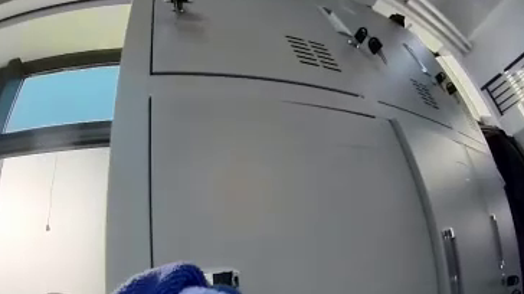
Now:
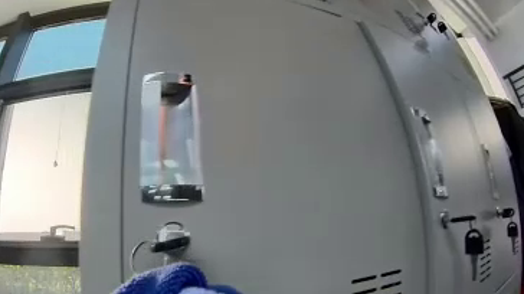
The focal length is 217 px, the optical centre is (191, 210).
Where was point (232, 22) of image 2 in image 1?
[268, 164]
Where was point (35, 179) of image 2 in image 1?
[26, 243]
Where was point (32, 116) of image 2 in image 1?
[22, 173]
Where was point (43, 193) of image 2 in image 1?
[36, 259]
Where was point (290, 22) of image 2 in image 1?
[328, 148]
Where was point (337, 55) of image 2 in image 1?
[376, 188]
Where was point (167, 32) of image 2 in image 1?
[191, 192]
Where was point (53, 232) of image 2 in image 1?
out of view
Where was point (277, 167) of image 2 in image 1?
out of view
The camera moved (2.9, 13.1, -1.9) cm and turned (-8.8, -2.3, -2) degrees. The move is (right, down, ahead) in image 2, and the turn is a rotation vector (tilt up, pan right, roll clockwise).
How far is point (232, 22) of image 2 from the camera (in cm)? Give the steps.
Same point in image 1: (268, 164)
Lens distortion: too large to triangulate
Depth by eye ≈ 17.8 cm
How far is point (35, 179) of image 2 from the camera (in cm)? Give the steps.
Same point in image 1: (26, 243)
Lens distortion: too large to triangulate
Depth by eye ≈ 85.6 cm
